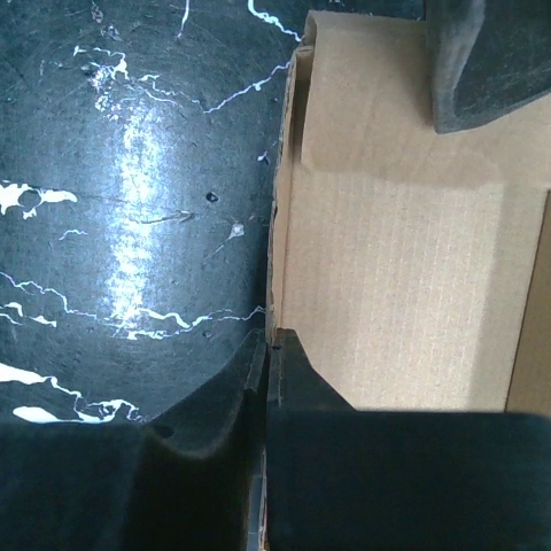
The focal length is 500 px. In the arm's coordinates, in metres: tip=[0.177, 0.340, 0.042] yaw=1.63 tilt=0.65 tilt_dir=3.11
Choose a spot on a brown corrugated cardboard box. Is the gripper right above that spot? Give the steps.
Brown corrugated cardboard box: pixel (425, 230)
Going straight down, the gripper lands at: (266, 313)
Error right in the picture ≈ 0.053 m
Error up in the picture ≈ 0.029 m
Picture right, in the arm's axes = (cos(yaw), sin(yaw)) = (cos(1.63), sin(1.63)) = (-0.059, 0.998)
Picture up, in the arm's axes = (-sin(yaw), cos(yaw)) = (-0.998, -0.059)
Move = error right * picture right + error up * picture up = 0.053 * (-0.059, 0.998) + 0.029 * (-0.998, -0.059) = (-0.032, 0.051) m
New position = tip + move = (0.177, 0.340) + (-0.032, 0.051) = (0.145, 0.391) m
Length of the move = sqrt((-0.032)^2 + 0.051^2) = 0.060 m
Lined up (within 0.02 m)? 0.060 >= 0.02, so no
